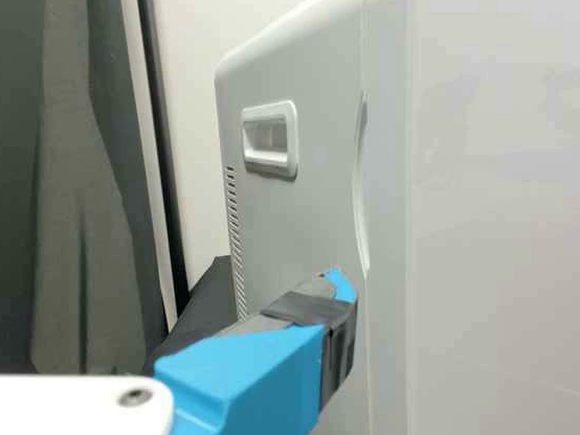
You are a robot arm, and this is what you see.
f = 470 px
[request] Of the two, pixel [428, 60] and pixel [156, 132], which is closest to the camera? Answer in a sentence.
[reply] It looks like pixel [428, 60] is nearer.
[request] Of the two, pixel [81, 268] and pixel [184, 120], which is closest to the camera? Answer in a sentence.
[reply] It looks like pixel [81, 268] is nearer.
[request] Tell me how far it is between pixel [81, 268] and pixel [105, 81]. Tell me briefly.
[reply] Close to 0.52 m.
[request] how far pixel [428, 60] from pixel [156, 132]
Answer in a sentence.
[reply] It's about 1.27 m.
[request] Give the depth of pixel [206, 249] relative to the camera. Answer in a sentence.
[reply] Pixel [206, 249] sits about 1.45 m away.
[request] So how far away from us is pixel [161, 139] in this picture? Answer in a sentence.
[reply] The depth is 1.37 m.
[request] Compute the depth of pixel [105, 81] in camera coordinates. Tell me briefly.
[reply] Looks like 1.29 m.
